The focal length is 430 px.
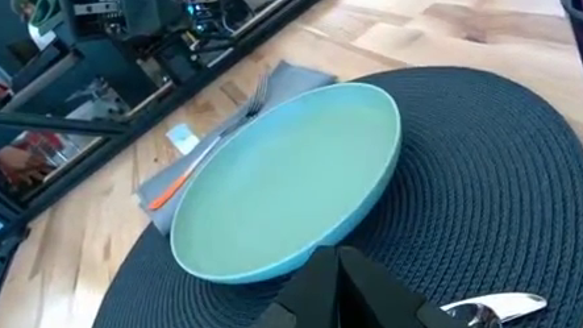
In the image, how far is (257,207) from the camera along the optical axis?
35.0cm

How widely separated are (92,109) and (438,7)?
0.547m

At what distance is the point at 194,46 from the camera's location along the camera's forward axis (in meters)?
0.688

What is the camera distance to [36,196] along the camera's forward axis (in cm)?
70.3

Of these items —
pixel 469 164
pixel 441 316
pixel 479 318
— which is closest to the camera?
pixel 441 316

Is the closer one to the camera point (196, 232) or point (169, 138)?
point (196, 232)

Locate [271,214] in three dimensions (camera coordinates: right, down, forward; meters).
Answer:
(-0.015, 0.040, 0.334)

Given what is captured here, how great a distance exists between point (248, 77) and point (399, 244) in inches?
17.59

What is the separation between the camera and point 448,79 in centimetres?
35.5

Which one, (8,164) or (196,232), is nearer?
(196,232)

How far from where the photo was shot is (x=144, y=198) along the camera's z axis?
49.9 cm

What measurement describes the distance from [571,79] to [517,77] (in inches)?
1.56

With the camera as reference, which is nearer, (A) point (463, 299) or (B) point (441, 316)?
(B) point (441, 316)

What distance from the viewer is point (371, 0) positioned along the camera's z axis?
614mm

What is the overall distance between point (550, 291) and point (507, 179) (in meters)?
0.079

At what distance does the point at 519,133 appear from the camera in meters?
0.268

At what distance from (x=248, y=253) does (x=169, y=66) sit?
0.459m

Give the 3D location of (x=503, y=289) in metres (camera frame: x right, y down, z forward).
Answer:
(0.102, 0.060, 0.198)

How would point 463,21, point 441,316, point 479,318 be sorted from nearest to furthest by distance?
point 441,316 → point 479,318 → point 463,21

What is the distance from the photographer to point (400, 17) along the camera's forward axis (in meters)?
0.509

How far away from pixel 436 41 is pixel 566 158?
0.220 metres

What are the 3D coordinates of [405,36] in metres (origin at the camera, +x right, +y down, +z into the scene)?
(0.123, -0.136, 0.465)

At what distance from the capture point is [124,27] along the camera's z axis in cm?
50.7
